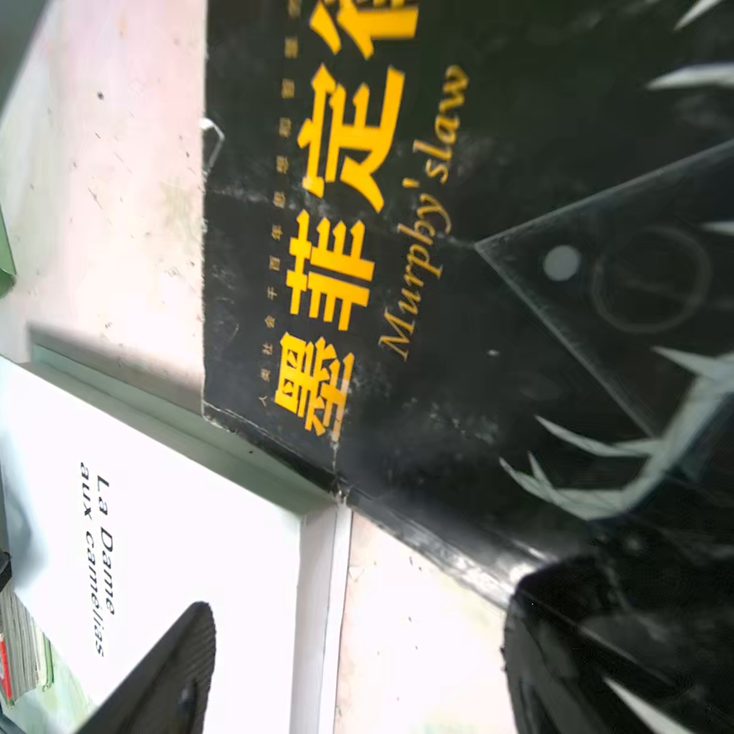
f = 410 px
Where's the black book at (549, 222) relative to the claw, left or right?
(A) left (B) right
B
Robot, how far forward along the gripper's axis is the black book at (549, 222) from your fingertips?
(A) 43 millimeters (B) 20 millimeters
B
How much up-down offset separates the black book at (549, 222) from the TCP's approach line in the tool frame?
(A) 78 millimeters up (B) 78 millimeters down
A
